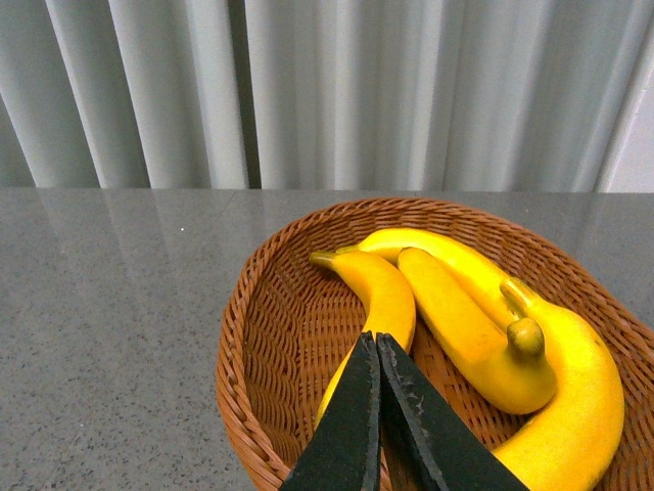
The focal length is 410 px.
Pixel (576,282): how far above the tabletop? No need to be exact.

6 cm.

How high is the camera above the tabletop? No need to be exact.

23 cm.

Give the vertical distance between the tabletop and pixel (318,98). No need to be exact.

13 cm.

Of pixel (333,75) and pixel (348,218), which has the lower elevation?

Pixel (348,218).

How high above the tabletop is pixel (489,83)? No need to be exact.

15 cm.

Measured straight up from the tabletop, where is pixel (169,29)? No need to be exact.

22 cm.

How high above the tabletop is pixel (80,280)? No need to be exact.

0 cm.

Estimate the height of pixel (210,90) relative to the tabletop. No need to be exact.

14 cm.

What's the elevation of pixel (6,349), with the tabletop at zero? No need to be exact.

0 cm.

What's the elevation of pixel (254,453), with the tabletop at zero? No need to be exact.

7 cm.

